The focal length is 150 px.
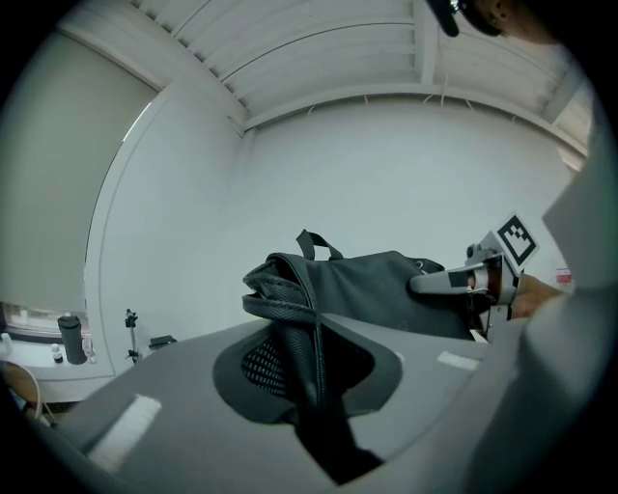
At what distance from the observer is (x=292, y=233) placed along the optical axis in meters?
1.109

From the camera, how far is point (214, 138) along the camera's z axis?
1181mm

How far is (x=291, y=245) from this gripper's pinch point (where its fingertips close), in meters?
0.991

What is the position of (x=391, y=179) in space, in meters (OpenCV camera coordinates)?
(0.601, -0.470, 0.917)

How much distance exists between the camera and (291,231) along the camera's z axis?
1114 millimetres

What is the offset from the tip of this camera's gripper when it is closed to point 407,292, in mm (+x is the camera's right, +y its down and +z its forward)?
(133, 15, 69)

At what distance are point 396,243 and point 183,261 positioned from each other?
5.318 feet

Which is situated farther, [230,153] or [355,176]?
[230,153]

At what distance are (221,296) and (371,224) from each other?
1470 mm

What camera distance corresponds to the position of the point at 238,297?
1191mm

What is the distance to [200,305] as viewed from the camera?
3.659 ft

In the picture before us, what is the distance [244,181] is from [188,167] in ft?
1.914

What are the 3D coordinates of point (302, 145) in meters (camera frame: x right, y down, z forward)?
(-0.052, -0.972, 1.254)

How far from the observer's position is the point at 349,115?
44.72 inches

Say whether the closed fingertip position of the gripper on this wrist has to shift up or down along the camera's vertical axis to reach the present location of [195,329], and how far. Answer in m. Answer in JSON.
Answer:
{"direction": "down", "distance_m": 0.726}

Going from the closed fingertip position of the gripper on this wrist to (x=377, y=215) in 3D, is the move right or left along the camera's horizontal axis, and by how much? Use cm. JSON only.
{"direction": "right", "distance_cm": 45.5}

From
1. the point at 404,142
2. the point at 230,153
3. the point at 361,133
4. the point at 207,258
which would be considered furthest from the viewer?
the point at 230,153

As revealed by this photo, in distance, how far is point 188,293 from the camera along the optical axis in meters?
1.025

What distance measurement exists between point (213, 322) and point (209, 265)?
23.02 inches

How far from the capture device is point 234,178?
4.753ft

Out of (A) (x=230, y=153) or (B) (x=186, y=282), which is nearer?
(B) (x=186, y=282)

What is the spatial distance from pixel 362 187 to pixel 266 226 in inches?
32.22

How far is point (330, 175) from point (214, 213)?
115.2 cm

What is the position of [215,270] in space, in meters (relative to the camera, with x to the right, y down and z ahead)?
(-0.921, 0.257, 1.306)

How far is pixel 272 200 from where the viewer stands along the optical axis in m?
1.241

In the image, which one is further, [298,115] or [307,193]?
[298,115]

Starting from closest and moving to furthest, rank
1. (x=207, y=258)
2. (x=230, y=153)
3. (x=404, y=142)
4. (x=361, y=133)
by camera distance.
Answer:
1. (x=404, y=142)
2. (x=361, y=133)
3. (x=207, y=258)
4. (x=230, y=153)
